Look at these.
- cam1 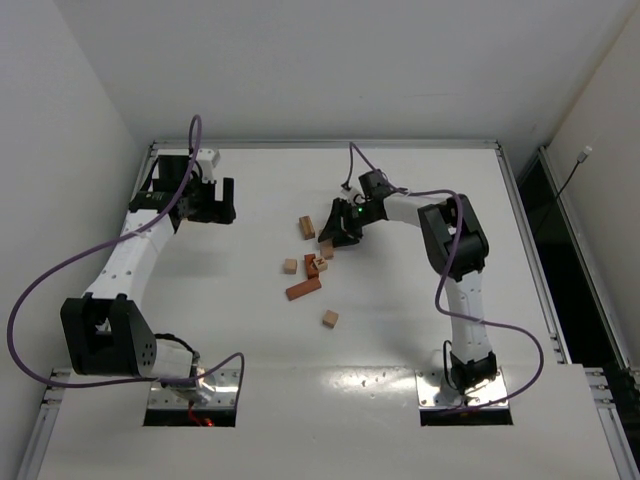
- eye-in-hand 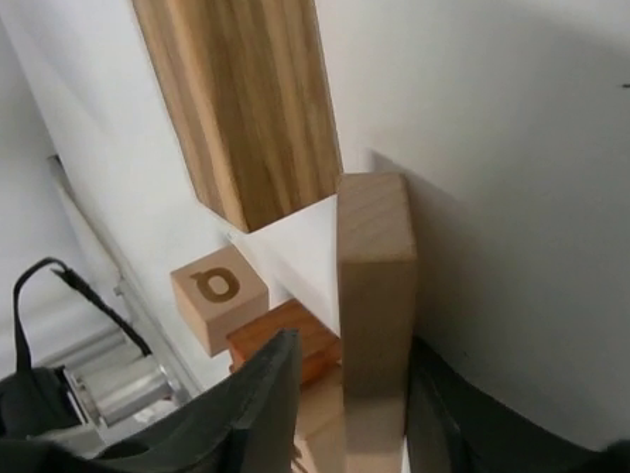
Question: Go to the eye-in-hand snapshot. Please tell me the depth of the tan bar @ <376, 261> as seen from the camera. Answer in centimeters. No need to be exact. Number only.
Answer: 10

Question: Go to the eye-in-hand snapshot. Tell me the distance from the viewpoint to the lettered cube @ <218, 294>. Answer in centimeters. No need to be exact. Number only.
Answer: 23

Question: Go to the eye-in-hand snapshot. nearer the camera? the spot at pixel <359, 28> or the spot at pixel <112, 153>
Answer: spot at pixel <359, 28>

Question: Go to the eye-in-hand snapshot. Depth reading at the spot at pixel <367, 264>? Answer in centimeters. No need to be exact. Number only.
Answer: 10

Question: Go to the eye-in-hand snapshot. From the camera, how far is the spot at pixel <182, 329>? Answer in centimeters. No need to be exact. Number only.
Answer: 44

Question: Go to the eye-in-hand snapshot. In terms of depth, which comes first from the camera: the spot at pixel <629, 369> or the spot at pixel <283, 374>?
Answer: spot at pixel <629, 369>

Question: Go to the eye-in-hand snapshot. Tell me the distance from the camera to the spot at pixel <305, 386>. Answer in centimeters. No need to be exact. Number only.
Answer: 19

